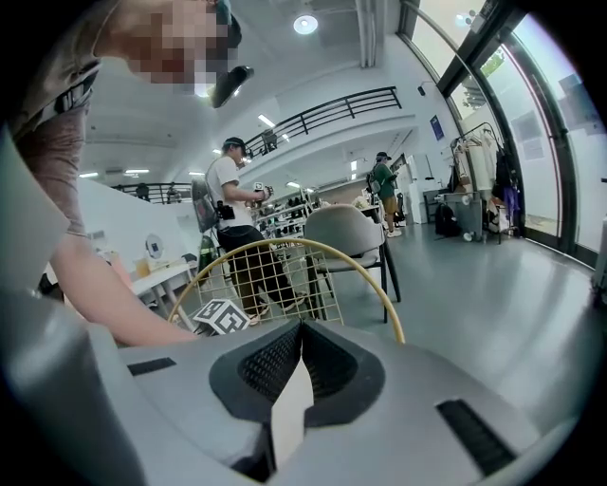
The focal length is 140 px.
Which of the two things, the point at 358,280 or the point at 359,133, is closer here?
the point at 358,280

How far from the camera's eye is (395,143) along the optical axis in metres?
3.822

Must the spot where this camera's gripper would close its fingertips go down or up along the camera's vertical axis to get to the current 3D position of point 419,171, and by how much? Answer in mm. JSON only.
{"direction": "up", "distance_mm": 1855}

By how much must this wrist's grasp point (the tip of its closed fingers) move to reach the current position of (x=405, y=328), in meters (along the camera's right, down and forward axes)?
(0.634, 0.466, 0.586)

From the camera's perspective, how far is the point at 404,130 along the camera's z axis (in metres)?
2.658

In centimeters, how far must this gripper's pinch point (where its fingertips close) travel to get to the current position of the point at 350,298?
126.8

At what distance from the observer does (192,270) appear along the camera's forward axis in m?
2.979

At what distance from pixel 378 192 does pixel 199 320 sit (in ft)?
9.392

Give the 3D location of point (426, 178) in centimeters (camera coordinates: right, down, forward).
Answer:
(297.5, -160.2, 264.0)

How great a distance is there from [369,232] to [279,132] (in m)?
4.461

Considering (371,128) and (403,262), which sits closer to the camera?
(403,262)

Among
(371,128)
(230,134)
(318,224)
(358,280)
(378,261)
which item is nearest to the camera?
(318,224)

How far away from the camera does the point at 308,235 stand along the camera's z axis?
75.7cm

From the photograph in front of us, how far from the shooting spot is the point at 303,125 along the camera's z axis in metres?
3.249

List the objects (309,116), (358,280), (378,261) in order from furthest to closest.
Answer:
1. (309,116)
2. (358,280)
3. (378,261)

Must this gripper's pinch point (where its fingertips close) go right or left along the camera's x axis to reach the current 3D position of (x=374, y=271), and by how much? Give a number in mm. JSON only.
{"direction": "right", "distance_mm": 835}

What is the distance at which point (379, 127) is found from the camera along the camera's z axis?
2627 mm

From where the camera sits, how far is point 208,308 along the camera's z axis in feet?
0.808

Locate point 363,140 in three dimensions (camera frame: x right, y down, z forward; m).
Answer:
(1.604, -2.810, 3.143)

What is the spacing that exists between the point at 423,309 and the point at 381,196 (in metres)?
2.164

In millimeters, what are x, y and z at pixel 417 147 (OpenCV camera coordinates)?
(3051, -2606, 2755)

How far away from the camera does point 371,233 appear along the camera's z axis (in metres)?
0.683

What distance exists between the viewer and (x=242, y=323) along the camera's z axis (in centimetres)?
25.0

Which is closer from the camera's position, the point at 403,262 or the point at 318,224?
the point at 318,224

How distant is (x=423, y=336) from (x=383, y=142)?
5.421 meters

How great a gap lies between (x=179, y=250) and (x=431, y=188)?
6.469m

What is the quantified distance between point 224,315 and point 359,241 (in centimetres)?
63.0
